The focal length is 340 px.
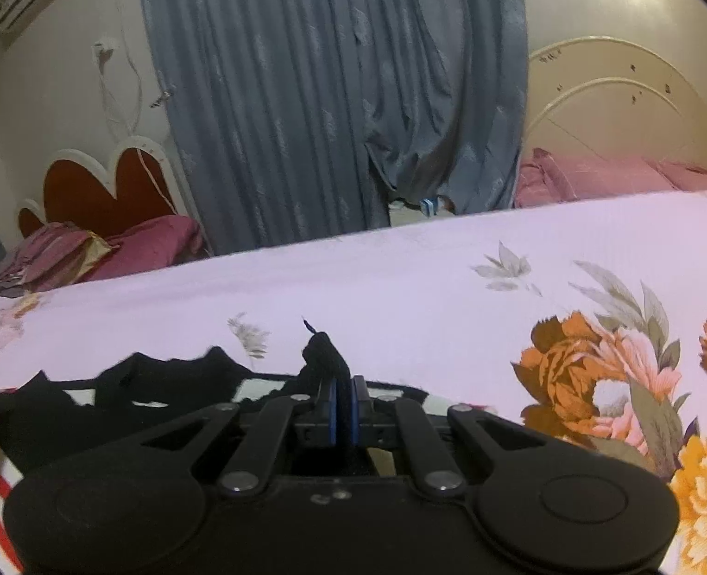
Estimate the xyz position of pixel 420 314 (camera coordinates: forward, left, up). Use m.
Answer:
(0.260, -0.051, -0.020)

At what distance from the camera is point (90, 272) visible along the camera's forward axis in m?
1.243

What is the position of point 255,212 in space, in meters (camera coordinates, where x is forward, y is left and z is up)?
(1.424, 0.420, 0.327)

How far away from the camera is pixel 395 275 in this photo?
0.304m

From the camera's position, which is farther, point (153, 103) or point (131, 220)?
point (131, 220)

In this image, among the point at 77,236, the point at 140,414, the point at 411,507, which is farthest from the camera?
the point at 77,236

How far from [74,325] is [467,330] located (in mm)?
463

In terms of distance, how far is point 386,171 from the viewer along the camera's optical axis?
125.3 centimetres

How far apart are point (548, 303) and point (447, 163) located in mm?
1068

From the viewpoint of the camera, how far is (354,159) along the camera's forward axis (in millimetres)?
1289

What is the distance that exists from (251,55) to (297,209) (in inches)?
26.69

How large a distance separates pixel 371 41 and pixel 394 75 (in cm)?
15.6

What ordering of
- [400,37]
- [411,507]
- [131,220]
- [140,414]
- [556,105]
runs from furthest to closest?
[131,220], [556,105], [400,37], [140,414], [411,507]

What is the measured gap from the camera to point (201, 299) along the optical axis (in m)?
0.332

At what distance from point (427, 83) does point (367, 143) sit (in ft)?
1.067

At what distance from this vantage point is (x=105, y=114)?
1209 millimetres

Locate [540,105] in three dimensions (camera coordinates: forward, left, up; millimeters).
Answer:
(1108, -761, 746)

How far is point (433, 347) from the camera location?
0.231 m

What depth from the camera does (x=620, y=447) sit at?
13.6 cm

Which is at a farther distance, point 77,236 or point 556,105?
point 77,236

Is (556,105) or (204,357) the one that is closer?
(204,357)

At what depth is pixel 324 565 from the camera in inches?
1.42

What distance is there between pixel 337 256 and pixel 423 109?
0.994 meters
